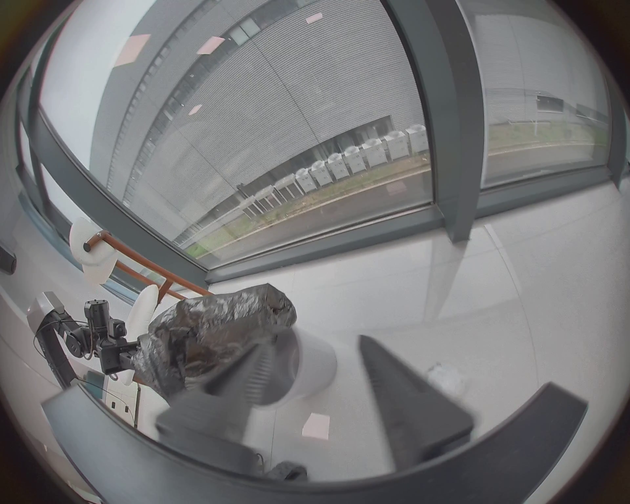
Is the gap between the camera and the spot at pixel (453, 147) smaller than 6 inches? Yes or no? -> no
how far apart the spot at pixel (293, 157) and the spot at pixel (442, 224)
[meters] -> 0.567 meters
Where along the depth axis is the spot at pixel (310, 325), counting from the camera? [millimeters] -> 594 millimeters
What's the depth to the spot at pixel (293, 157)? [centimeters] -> 49.7 centimeters
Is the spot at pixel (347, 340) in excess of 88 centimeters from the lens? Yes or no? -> no
